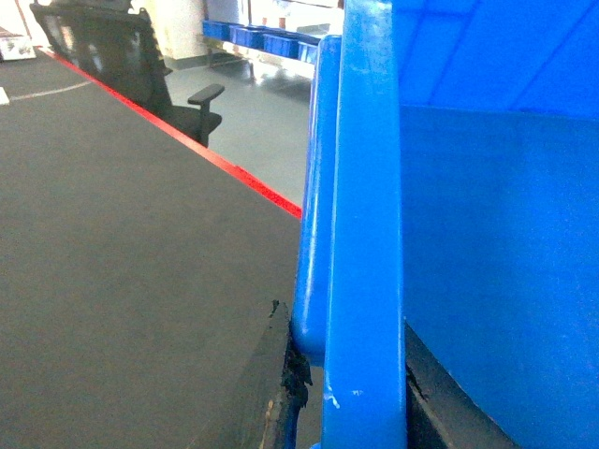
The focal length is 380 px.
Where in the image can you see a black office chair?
(141, 65)

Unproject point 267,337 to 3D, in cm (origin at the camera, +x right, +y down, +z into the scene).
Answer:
(-1.0, 2.5, 9.0)

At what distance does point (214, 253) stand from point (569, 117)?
46.8 cm

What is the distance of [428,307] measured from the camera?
238 mm

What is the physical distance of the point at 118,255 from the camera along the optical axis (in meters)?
0.569

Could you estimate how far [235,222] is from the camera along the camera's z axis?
649 millimetres

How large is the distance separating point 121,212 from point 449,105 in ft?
1.900

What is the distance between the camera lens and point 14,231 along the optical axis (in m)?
0.609

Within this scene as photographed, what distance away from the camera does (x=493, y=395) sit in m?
0.218

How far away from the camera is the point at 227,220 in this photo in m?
0.654

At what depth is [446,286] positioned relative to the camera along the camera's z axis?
0.809 feet

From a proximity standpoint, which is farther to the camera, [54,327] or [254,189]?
[254,189]

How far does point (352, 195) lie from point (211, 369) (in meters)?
0.392

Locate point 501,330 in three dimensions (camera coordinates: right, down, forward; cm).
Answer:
(12.2, 6.2, 23.7)

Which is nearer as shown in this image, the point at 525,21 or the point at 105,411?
the point at 525,21

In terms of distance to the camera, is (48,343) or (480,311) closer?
(480,311)

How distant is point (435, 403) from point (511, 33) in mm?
250

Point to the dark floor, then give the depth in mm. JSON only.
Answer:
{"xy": [113, 282], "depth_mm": 523}

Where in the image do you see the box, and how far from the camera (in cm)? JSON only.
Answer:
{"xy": [487, 243], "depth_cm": 26.0}

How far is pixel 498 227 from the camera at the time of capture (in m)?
0.264
